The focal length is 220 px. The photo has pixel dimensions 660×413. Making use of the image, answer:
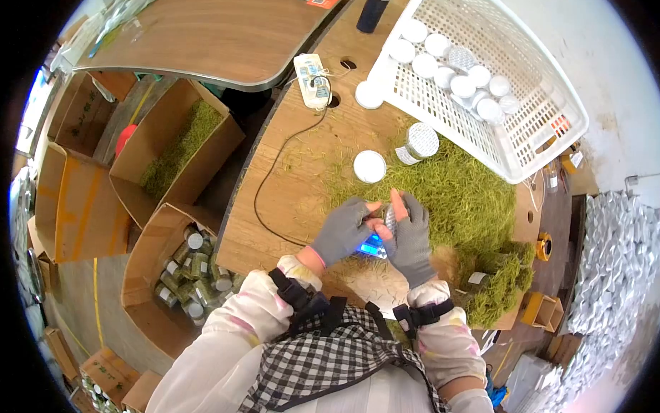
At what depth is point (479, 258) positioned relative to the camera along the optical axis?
60.6cm

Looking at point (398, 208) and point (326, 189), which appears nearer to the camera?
point (398, 208)

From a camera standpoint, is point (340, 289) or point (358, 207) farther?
point (340, 289)

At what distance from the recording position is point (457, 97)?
58.5cm

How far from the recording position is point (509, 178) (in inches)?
19.49

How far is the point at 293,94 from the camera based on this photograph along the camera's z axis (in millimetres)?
550

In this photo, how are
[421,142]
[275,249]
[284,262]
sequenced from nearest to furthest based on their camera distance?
[284,262], [421,142], [275,249]

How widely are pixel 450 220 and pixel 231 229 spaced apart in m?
0.58

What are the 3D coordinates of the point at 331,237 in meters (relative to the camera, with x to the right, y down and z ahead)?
(0.002, 0.050, 0.350)

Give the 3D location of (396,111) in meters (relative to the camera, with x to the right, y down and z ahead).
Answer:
(0.194, -0.283, 0.591)

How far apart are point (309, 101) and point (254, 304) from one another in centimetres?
47.9

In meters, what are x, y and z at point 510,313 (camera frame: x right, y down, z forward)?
(0.796, 0.479, 0.640)

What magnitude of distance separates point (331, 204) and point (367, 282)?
0.738 feet

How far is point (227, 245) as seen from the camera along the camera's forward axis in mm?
494

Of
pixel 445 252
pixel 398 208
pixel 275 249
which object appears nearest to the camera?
pixel 398 208

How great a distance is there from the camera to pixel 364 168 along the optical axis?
554 mm

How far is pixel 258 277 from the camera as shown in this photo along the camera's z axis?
32.0 cm

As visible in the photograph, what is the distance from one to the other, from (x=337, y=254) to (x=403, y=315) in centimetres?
17.5

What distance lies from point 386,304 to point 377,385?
0.38m

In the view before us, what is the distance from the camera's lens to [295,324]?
1.213 feet

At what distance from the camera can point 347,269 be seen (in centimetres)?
53.5

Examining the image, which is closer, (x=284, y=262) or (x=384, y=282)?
(x=284, y=262)

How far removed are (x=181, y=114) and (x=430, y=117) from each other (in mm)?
1425
